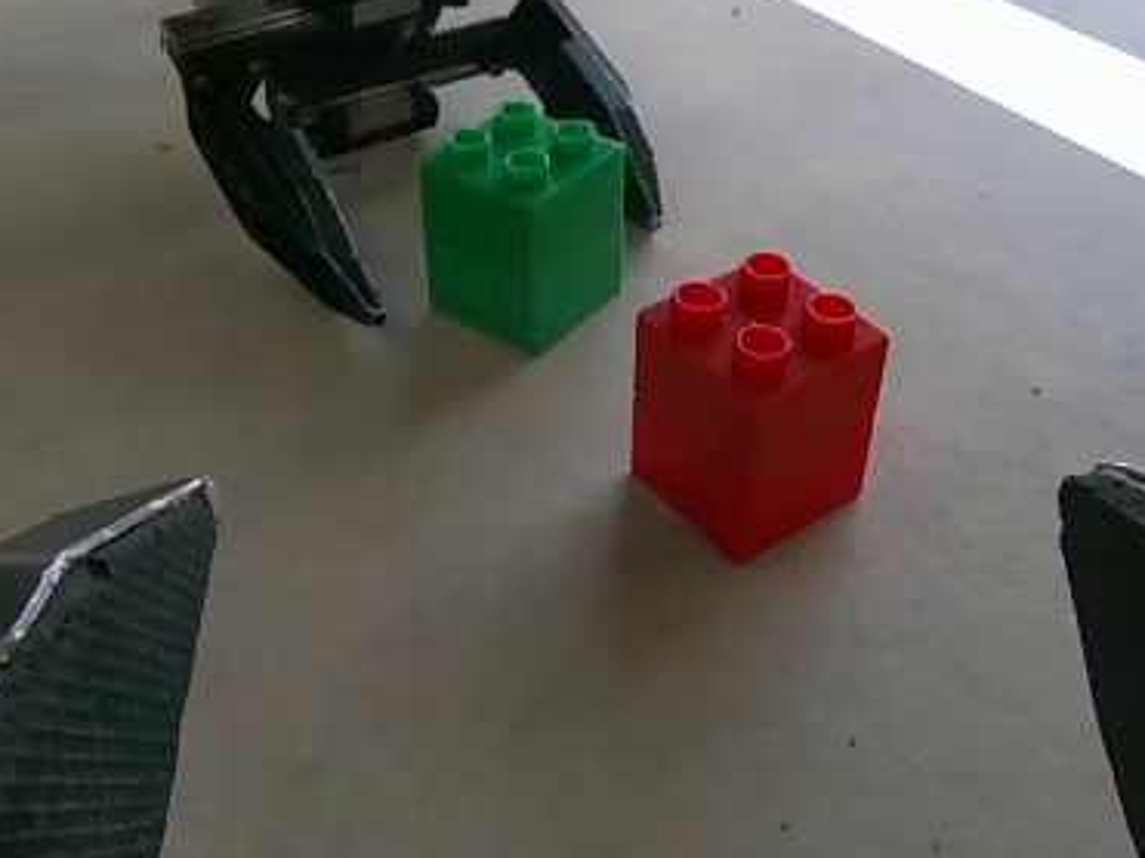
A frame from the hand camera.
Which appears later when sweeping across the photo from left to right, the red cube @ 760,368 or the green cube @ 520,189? the red cube
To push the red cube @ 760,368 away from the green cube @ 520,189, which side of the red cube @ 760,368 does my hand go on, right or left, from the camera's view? left
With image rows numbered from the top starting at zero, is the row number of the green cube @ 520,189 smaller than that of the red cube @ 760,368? yes
